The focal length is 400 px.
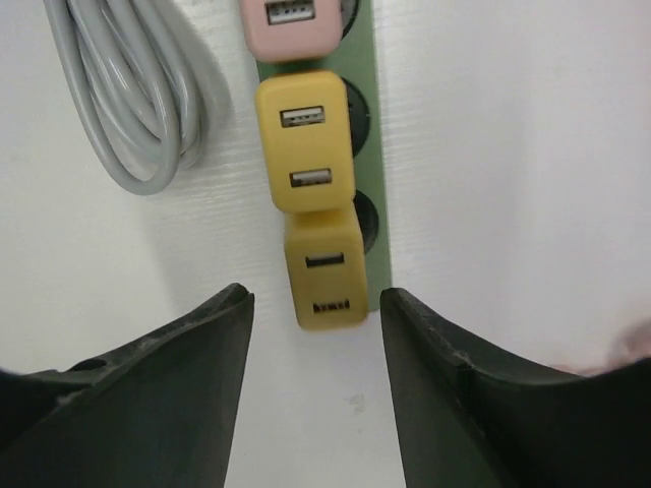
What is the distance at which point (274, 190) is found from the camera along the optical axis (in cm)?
11.9

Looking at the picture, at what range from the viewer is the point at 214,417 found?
0.10 m

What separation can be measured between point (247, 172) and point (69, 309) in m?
0.13

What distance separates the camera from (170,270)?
0.21m

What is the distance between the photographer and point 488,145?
19.2 centimetres

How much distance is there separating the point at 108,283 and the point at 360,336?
0.468 ft

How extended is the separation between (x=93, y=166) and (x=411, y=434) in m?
0.18

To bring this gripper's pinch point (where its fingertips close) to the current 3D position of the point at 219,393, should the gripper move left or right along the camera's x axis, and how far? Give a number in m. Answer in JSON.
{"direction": "left", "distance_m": 0.025}

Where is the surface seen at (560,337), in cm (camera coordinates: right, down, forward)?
(14.7, 6.0, 24.4)

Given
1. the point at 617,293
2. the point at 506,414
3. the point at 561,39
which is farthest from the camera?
the point at 617,293

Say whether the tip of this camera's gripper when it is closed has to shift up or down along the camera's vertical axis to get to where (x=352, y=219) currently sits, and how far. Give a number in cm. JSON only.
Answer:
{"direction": "up", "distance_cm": 2.5}

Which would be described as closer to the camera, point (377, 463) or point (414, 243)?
point (414, 243)

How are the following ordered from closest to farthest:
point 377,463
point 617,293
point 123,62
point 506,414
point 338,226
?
1. point 506,414
2. point 338,226
3. point 123,62
4. point 617,293
5. point 377,463

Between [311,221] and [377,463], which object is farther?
[377,463]

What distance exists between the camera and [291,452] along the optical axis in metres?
0.27

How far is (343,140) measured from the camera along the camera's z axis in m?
0.11

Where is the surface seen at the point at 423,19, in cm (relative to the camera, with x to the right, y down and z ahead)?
(4.3, -9.4, 16.8)

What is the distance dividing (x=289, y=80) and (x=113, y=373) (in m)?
0.08

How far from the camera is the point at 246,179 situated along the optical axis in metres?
0.19

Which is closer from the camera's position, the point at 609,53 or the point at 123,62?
the point at 123,62

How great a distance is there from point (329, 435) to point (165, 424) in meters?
0.22

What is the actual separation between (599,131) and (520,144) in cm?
3.9

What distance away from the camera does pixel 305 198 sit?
11.9 cm

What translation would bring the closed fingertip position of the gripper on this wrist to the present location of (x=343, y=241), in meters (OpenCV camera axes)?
(0.009, -0.018, -0.024)

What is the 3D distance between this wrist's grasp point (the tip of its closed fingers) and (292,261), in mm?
25

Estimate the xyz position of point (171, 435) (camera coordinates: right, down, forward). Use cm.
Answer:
(-2.8, 3.6, 7.3)

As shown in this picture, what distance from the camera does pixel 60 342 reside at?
0.740 ft
